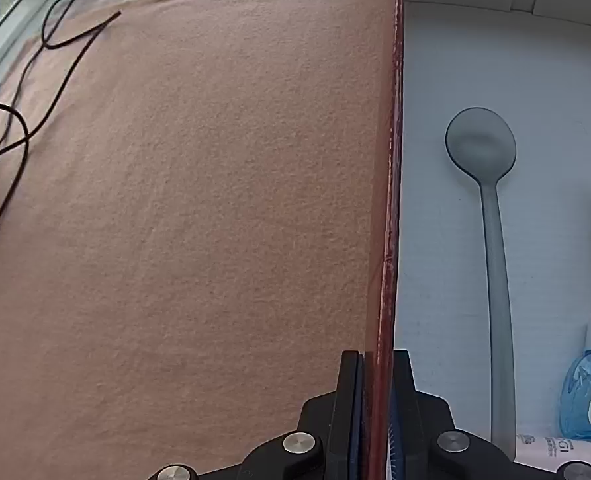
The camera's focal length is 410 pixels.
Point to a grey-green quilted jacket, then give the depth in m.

no grey-green quilted jacket in this image

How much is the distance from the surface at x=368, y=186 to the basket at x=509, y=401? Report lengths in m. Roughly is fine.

not in the image

